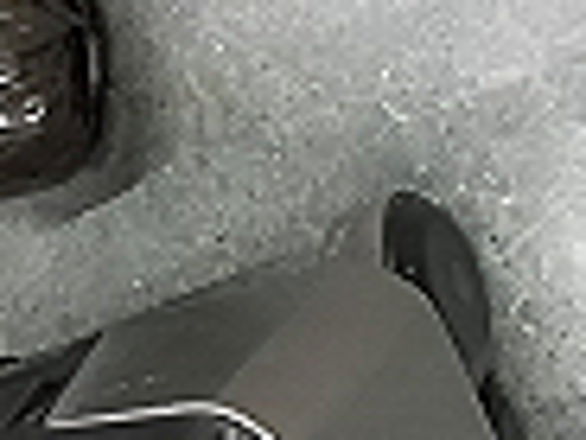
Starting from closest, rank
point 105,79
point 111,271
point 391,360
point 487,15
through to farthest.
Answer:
point 391,360 < point 487,15 < point 105,79 < point 111,271

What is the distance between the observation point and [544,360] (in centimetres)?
42.4

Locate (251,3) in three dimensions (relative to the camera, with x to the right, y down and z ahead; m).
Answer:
(-0.034, -0.179, 0.470)

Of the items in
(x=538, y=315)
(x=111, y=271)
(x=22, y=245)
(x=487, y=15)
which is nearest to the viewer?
(x=487, y=15)

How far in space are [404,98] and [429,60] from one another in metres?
0.034

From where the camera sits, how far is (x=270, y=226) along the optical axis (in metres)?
0.520

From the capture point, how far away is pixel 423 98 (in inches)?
16.45

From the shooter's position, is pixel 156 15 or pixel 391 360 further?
pixel 156 15

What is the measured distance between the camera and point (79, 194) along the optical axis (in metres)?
0.641

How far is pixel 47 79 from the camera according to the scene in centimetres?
47.3

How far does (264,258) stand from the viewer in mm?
534

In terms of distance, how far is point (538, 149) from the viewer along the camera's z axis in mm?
386

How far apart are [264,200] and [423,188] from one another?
0.149m

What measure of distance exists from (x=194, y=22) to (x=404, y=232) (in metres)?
0.283

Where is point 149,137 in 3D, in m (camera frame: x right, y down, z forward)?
(-0.138, -0.081, 0.566)

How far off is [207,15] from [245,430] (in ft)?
1.262

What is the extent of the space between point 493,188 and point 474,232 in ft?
0.124

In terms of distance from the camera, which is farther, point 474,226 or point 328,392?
point 474,226

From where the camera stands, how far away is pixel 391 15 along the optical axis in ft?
1.358

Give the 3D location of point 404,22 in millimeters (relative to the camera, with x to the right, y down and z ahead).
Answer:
(82, -145, 410)

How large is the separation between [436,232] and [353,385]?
6.49 inches

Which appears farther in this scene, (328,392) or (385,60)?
(385,60)

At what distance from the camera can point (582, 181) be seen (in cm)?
37.8
